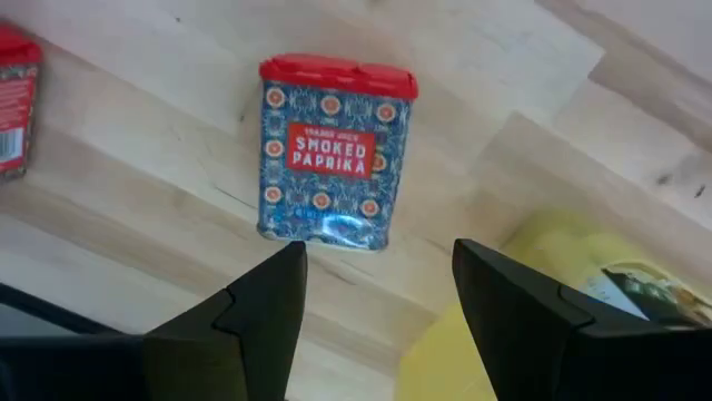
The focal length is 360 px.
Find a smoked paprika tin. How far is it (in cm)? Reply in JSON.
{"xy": [337, 101], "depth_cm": 14.5}
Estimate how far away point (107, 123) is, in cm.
20.4
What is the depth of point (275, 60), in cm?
14.2
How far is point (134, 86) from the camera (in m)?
0.19
